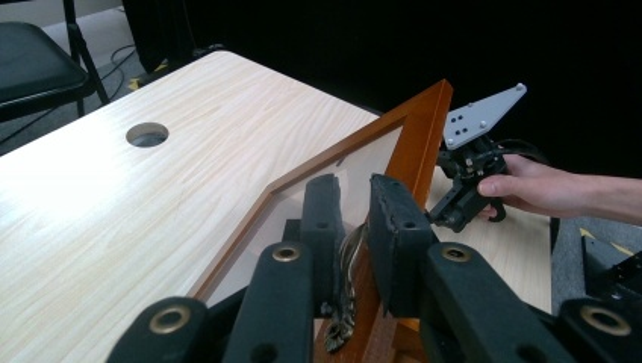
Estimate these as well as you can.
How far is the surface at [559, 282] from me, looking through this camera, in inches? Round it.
~52 inches
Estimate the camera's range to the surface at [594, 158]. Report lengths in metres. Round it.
~0.72 metres
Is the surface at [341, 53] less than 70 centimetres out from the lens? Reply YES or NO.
NO
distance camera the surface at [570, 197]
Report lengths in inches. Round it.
~13 inches
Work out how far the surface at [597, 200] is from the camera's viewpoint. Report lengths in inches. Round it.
~14 inches
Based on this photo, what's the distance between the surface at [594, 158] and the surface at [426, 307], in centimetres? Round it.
~87 centimetres
